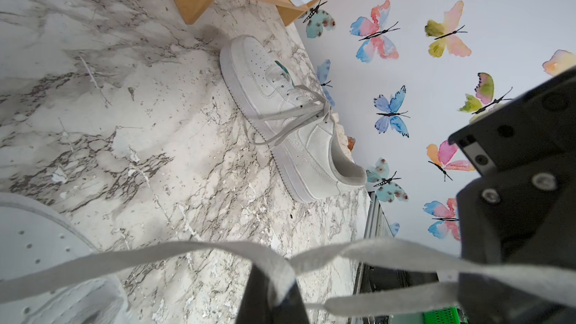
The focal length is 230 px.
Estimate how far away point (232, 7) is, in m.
0.44
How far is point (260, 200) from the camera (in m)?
0.34
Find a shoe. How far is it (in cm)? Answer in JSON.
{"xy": [1, 237], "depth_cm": 10.6}
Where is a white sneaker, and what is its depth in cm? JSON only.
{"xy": [287, 112], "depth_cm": 33.7}
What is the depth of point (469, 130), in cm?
12.6
